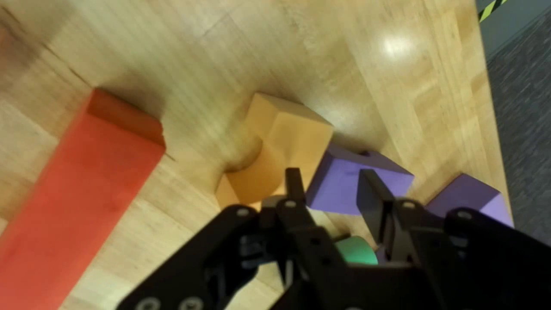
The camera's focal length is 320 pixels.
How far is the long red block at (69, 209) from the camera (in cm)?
13.7
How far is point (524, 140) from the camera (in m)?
2.14
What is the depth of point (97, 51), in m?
0.15
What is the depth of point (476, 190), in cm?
28.7
